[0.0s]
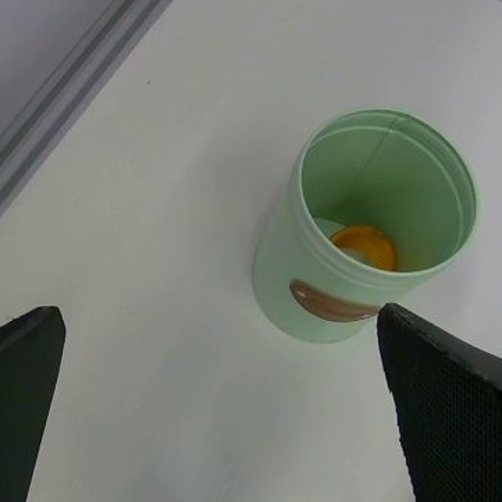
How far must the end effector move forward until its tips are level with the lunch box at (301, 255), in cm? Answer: 12 cm
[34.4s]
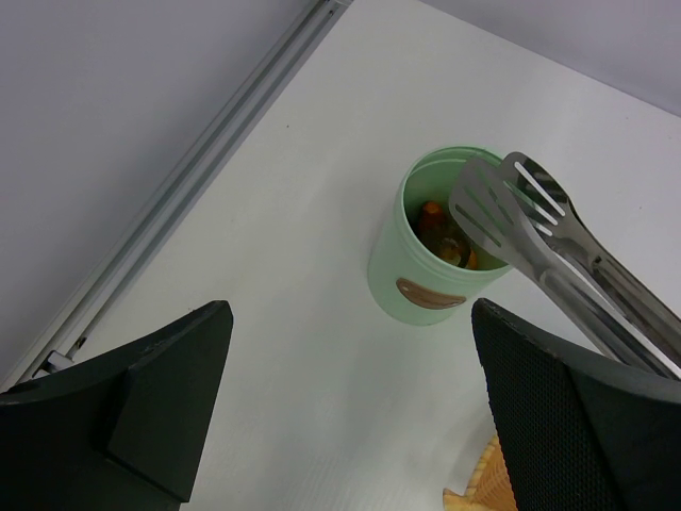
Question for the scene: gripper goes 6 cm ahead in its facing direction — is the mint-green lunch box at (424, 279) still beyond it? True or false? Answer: true
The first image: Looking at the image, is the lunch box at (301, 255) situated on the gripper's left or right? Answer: right
